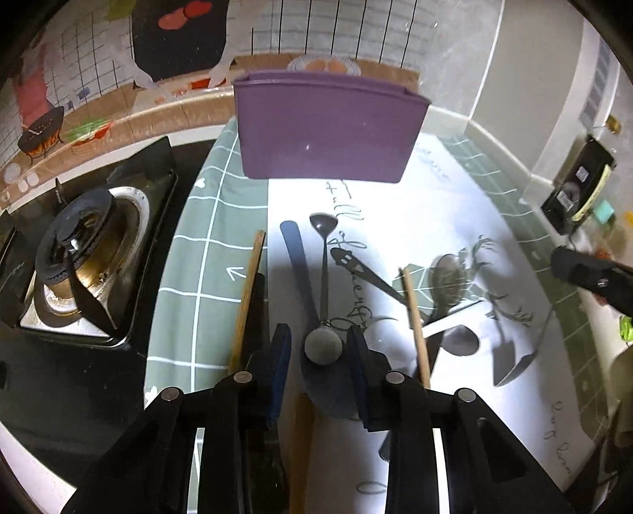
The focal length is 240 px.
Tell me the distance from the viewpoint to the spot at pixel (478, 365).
about 14.5 cm
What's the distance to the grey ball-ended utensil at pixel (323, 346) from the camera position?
about 14.2 cm
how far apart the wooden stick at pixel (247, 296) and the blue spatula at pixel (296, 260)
about 4.8 cm
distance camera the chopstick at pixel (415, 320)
about 16.5 cm
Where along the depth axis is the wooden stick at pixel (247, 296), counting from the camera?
about 16.4 cm
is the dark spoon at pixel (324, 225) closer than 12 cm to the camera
no
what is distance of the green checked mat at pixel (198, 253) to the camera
about 16.6 cm
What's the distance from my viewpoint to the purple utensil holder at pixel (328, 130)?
about 20.1 cm
